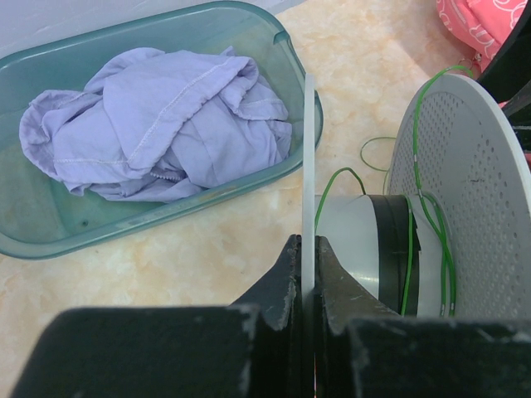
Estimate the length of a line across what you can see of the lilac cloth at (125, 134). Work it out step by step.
Real span ≈ 27.3 cm
Edge pixels: (37, 165), (268, 85)
Span in pixels = sqrt((268 - 37)^2 + (165 - 85)^2) = 244 px
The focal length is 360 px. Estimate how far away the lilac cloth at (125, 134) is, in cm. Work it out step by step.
Depth = focal length * real span / span in pixels = 360 * 27.3 / 244 = 40.3 cm
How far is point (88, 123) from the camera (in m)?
0.379
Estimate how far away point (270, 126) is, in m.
0.442
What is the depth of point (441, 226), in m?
0.160
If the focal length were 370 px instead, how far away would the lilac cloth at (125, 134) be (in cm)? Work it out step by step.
Depth = focal length * real span / span in pixels = 370 * 27.3 / 244 = 41.4 cm
